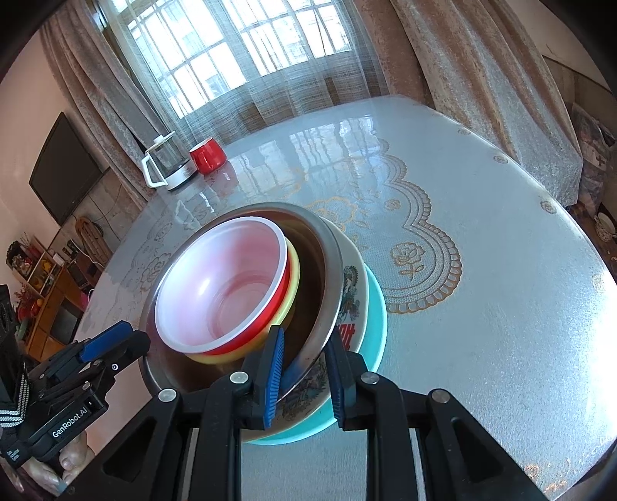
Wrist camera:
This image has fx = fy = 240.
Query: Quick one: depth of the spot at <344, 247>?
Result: Looks like 0.165 metres.
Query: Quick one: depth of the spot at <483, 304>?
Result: Looks like 0.151 metres.
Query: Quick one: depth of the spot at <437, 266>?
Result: Looks like 0.190 metres.
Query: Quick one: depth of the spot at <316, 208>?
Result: Looks like 0.303 metres.
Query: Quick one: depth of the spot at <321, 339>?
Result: Looks like 0.108 metres.
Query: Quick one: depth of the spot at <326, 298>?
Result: Looks like 0.120 metres.
